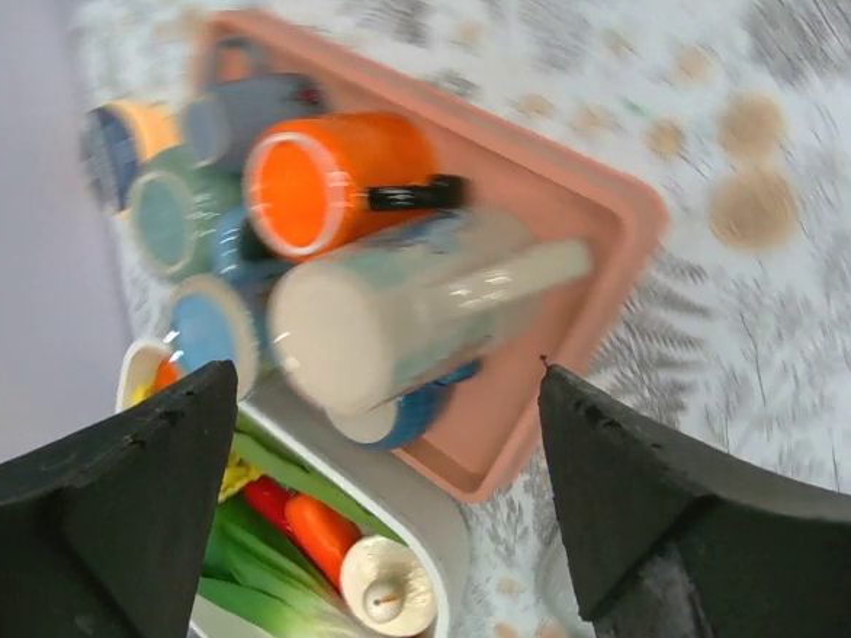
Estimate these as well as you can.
(1) Which of the pink tray located at column 588, row 218 and the base-up blue-patterned mug located at column 398, row 314 is at the front, depth-wise? Tell me briefly.
Solution: The base-up blue-patterned mug is the nearer one.
(2) Jaw opening for the base-up blue-patterned mug located at column 398, row 314? Tell me briefly.
Solution: I'd estimate 75 millimeters.
(3) Between the base-up blue-patterned mug located at column 398, row 314 and the pink tray located at column 588, row 218, how far is it? Tell me briefly.
Solution: Straight line: 140 millimeters.
